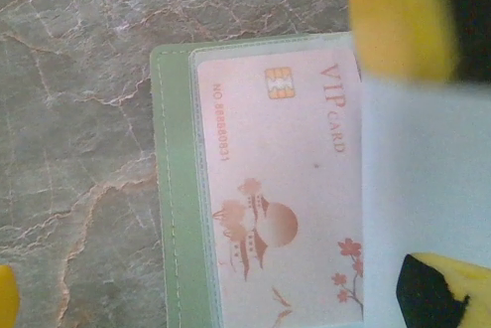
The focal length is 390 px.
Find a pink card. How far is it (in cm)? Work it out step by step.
Pixel: (280, 119)
Endpoints: (206, 195), (359, 186)
Apparent span = √((359 − 206)² + (195 − 186)²) = 153 px
Physical span ≈ 4.7 cm
Depth = focal length × physical span ÷ apparent span = 390 × 4.7 ÷ 153 = 12.0 cm
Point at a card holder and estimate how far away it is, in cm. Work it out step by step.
Pixel: (264, 273)
Endpoints: (161, 209), (359, 196)
Apparent span = √((359 − 161)² + (209 − 196)²) = 198 px
Physical span ≈ 6.1 cm
Depth = focal length × physical span ÷ apparent span = 390 × 6.1 ÷ 198 = 12.0 cm
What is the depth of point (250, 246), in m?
0.12
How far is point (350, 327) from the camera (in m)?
0.11
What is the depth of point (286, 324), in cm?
10.9
